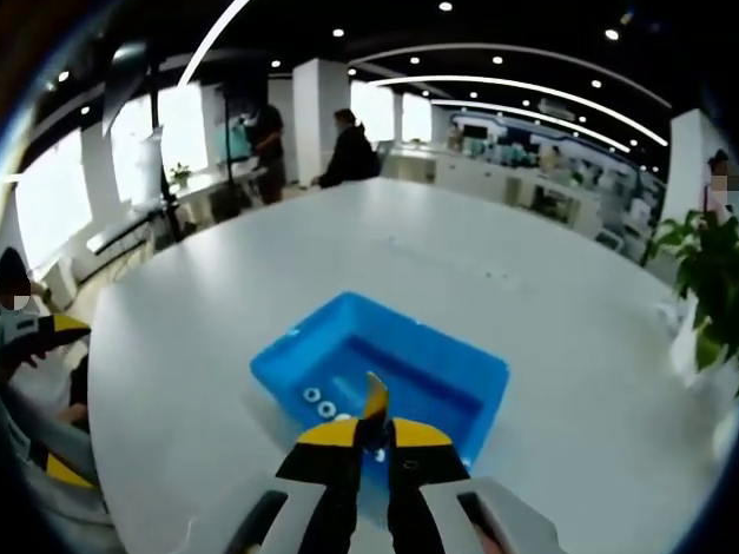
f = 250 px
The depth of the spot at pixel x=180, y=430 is 15.2cm.
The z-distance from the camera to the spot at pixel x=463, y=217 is 62.8cm.
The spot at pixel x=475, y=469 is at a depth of 13.9cm.
